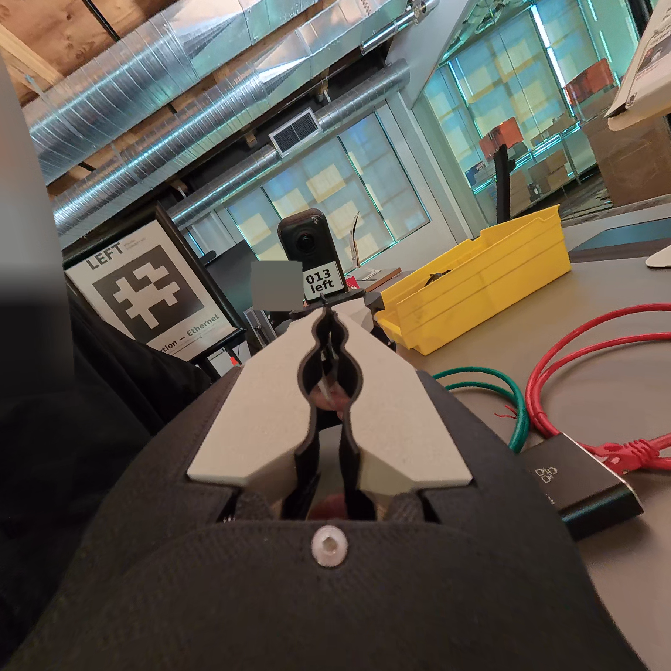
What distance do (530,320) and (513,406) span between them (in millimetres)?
184

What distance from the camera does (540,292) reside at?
0.473 metres

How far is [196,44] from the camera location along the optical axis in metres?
2.230

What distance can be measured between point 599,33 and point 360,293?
22.387 ft

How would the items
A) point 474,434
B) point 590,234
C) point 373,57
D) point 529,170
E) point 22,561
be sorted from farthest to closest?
point 529,170 → point 373,57 → point 590,234 → point 22,561 → point 474,434

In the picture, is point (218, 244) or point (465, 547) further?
point (218, 244)

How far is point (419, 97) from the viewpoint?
14.731ft

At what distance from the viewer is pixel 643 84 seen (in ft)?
1.129

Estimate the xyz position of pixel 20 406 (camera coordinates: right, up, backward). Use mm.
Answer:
(-248, -57, -227)

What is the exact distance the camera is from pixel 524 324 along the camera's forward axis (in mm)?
407

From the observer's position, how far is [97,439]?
0.846ft

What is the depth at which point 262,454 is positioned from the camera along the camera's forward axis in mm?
68

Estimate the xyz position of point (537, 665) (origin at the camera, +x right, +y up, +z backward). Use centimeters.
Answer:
(2.6, -4.3, -3.8)

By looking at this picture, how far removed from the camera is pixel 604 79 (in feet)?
13.604

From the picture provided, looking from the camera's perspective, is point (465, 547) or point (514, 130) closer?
point (465, 547)

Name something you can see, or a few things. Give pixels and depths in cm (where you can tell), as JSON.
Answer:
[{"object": "black switch", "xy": [573, 486], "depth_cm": 16.5}, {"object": "green cord", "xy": [511, 396]}, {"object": "red cord", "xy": [584, 328]}]

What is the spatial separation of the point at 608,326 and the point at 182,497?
40.1cm

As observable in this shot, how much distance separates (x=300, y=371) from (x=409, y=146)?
6038 mm
